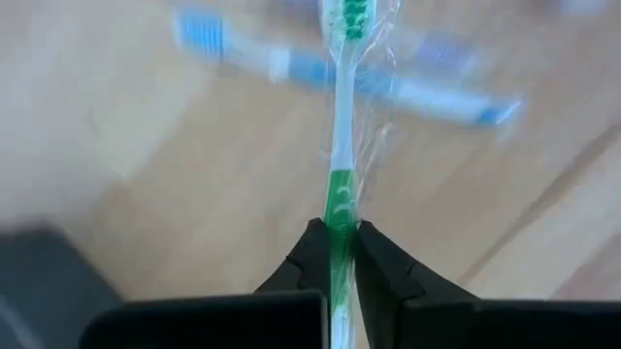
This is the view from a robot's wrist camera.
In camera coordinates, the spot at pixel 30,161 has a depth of 18.6 centimetres.
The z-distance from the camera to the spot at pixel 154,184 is 18.5 centimetres.
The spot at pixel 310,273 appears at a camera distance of 6.8 centimetres.
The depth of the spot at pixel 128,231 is 18.9 centimetres.
